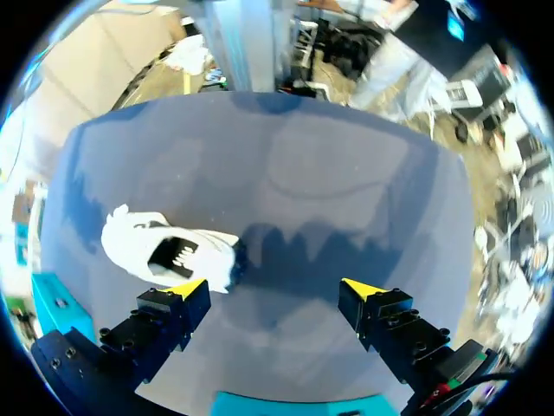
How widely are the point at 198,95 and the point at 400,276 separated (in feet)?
1.927

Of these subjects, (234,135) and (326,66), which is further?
(326,66)

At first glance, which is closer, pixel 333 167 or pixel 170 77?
pixel 333 167

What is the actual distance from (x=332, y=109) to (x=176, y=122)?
0.350 metres

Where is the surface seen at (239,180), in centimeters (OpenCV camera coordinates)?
(-6.2, -5.4, 30.5)

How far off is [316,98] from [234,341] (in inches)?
41.01

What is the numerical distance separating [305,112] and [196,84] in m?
1.669

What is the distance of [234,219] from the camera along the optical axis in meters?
0.291

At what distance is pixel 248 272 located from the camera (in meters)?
0.274

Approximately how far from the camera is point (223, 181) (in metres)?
0.305

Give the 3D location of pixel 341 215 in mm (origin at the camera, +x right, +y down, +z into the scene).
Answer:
(110, 5, 291)

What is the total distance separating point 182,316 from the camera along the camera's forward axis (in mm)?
68

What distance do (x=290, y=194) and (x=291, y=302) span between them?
0.575 ft

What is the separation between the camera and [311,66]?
92.8cm

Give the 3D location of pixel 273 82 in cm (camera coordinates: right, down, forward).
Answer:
(-1.1, -56.4, 65.4)

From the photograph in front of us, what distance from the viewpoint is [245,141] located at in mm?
320

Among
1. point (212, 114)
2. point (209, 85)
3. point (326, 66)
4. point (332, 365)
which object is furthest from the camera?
point (326, 66)

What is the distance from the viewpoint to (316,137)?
0.321 meters

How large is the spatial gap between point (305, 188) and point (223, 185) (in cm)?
13.9

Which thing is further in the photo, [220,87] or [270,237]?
[220,87]

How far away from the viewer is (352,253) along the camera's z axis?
27.8 cm

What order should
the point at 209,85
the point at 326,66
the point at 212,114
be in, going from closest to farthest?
the point at 212,114 < the point at 209,85 < the point at 326,66

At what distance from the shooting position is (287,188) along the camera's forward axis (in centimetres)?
30.1
